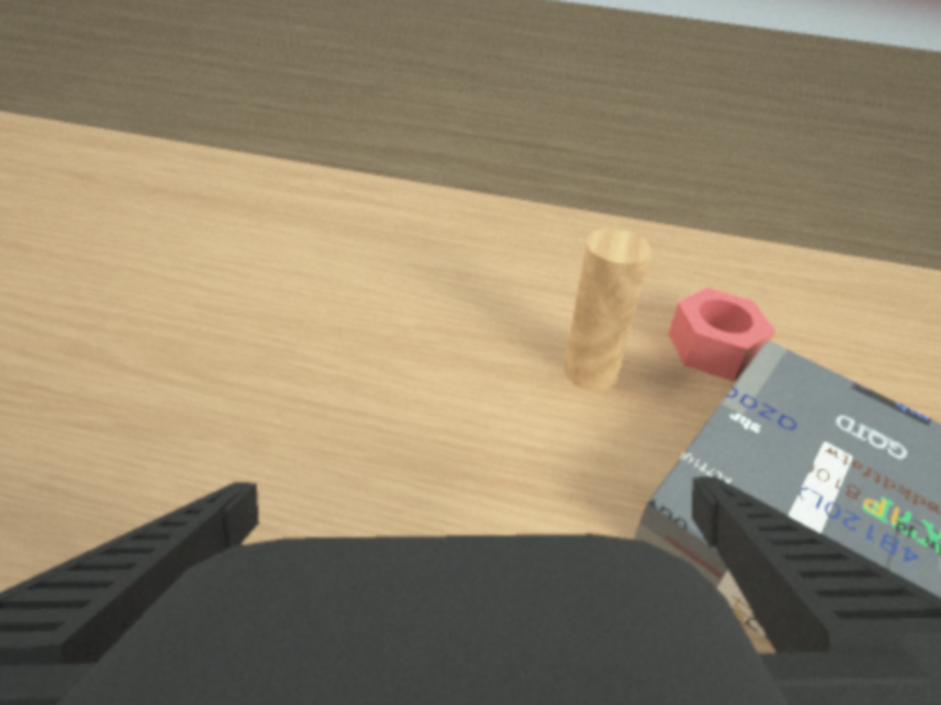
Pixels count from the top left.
Prompt: What's the left-right and up-down distance between where the gripper is pointing and the cylinder, in centimeters? Reply in plain English.
Response: 4.5 cm right and 3.7 cm up should do it.

Prompt: distance from fingertips to the nut, in centimeters? Reply in plain English.
Response: The gap is 15.0 cm.

Prompt: What is the remaining forward travel for the fingers to reach the box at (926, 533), in centimeters? Reply in plain English.
Response: 3.3 cm more.

Prompt: What would it take, sideways and vertically, for the arm to point at point (613, 360), in centimeters? Reply in plain English.
Response: You'd go 5.1 cm right and 1.2 cm up.

Prompt: Tell me how the hand must move, in its own frame, to be at point (656, 499). Report lengths in centimeters. Reply in plain English.
Response: Point (656, 499) is 5.4 cm right, 1.8 cm down and 3.6 cm forward.

Prompt: What's the left-right separation from the fingertips to the box, in centimeters? Reply in plain English.
Response: Just about 13.8 cm right.

Prompt: how far ahead along the gripper direction is the cylinder
Report lengths in centimeters. Reply in plain English.
Response: 8.4 cm.

